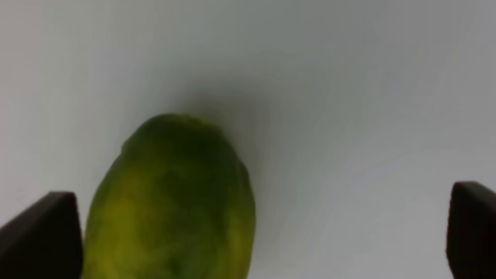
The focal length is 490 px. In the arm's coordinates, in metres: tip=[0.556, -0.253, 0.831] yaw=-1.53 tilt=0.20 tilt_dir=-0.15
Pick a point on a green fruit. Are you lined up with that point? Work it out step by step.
Green fruit: pixel (171, 216)
Where the gripper would land: (247, 114)
Error right in the image ≈ -0.028 m
Error up in the image ≈ -0.021 m
Image right, in the arm's axes = (cos(yaw), sin(yaw)) = (cos(-1.53), sin(-1.53)) = (0.041, -0.999)
Image up, in the arm's axes = (-sin(yaw), cos(yaw)) = (0.999, 0.041)
Move = error right * image right + error up * image up = -0.028 * (0.041, -0.999) + (-0.021) * (0.999, 0.041) = (-0.022, 0.027) m
New position = tip + move = (0.556, -0.253) + (-0.022, 0.027) = (0.534, -0.226) m
Distance to move = sqrt((-0.022)^2 + 0.027^2) = 0.035 m
Lined up (within 0.02 m)? 0.035 >= 0.02, so no
